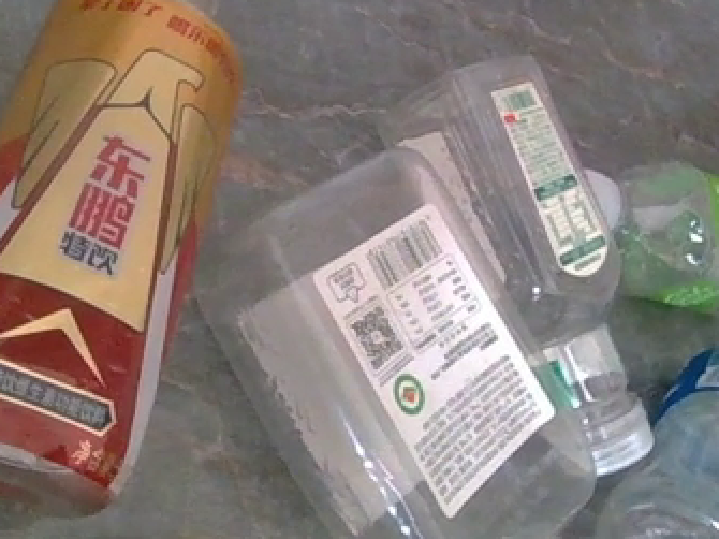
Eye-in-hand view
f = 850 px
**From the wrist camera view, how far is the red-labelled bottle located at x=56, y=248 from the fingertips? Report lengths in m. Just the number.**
0.131

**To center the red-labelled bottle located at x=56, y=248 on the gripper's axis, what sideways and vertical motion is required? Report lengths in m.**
left: 0.074 / down: 0.029

